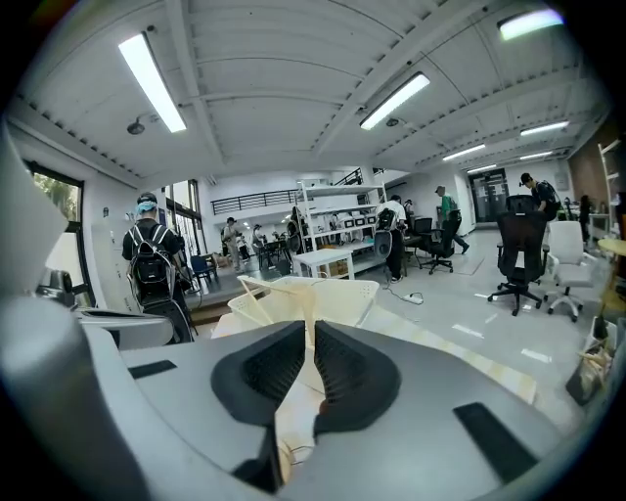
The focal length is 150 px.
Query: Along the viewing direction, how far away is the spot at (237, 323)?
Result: approximately 20.7 in
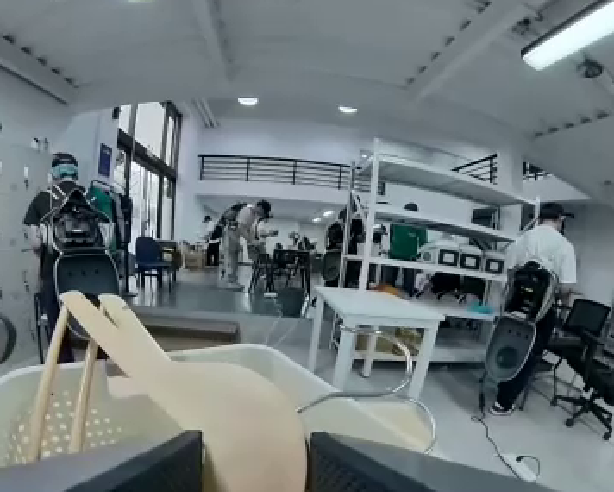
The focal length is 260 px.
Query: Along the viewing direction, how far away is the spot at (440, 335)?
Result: approximately 111.8 in
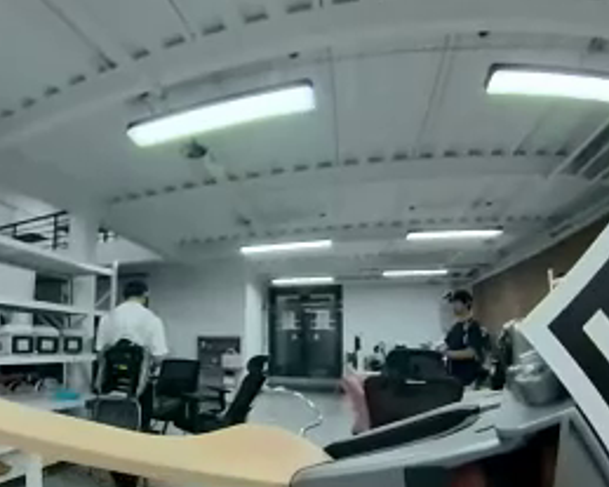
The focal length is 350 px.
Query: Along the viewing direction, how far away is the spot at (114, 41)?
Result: approximately 71.5 in
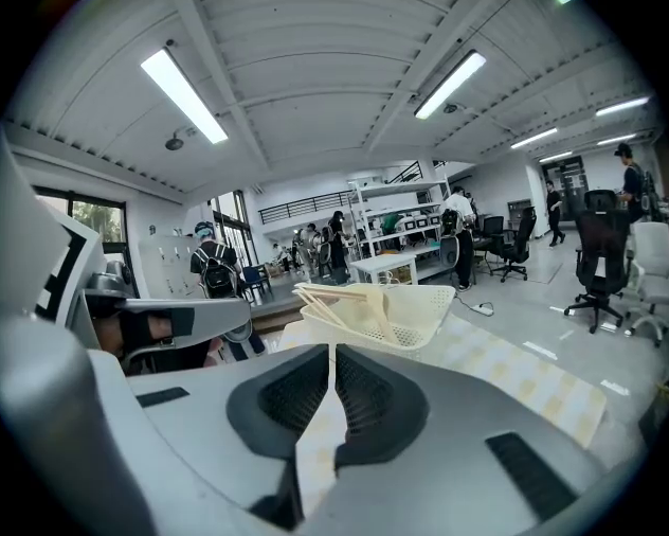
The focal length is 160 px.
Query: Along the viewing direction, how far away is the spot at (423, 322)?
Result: approximately 16.2 in
